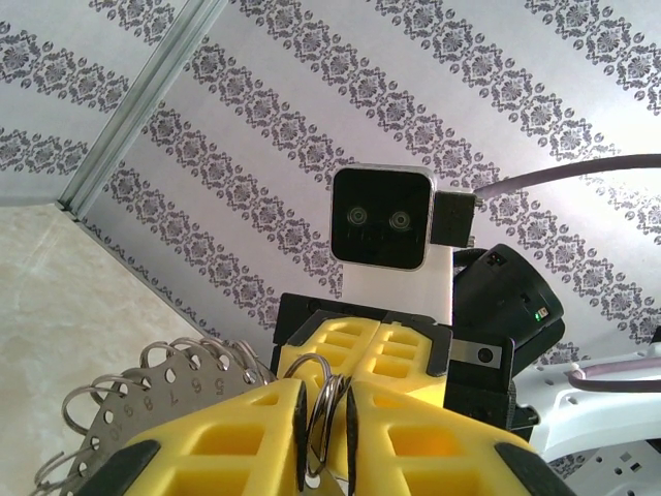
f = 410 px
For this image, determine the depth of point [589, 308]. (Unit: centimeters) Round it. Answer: 66 cm
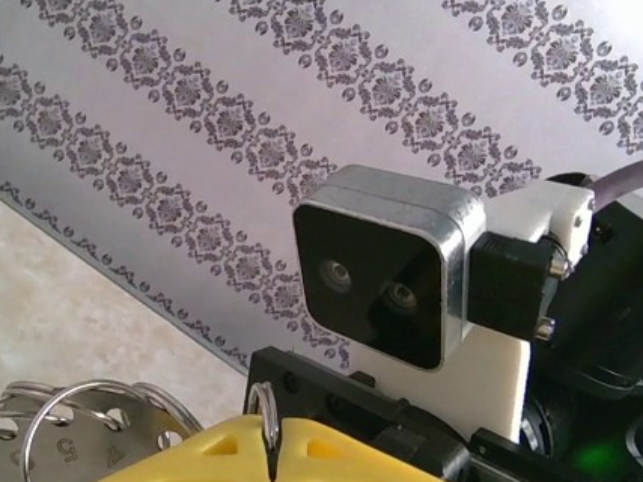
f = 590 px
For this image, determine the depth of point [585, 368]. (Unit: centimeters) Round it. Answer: 21 cm
